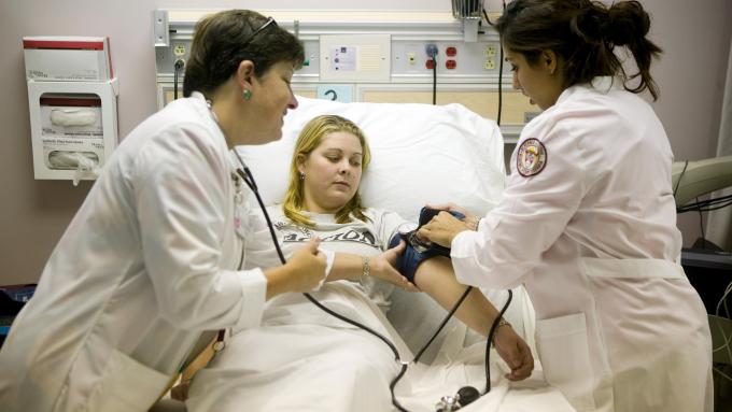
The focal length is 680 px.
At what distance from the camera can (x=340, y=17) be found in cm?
270

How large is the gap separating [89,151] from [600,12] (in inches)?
80.5

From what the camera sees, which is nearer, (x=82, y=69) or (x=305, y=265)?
(x=305, y=265)

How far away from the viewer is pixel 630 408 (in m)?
1.44

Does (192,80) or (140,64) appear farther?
(140,64)

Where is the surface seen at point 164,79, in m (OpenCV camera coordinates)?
(-0.80, -0.51, 2.70)

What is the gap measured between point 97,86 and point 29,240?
2.44 feet

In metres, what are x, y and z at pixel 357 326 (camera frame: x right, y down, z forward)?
(-0.02, 0.30, 1.66)

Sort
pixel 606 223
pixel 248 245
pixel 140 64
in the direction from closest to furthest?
1. pixel 606 223
2. pixel 248 245
3. pixel 140 64

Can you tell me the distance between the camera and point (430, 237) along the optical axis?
1.75 m

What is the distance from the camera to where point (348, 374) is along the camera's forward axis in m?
1.38

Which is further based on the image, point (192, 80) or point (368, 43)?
point (368, 43)

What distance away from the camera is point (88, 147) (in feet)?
8.86

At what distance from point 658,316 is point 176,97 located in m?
1.98

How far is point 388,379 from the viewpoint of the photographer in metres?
1.53

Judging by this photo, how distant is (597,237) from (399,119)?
117cm

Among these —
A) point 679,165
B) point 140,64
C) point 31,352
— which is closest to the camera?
point 31,352

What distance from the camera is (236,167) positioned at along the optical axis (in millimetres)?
1407

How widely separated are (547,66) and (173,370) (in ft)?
3.38

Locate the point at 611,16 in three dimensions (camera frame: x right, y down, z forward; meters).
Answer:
(0.52, -0.40, 1.44)

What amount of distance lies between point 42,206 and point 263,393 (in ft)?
6.18

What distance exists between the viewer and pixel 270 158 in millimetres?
2342

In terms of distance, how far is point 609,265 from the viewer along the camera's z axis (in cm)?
143
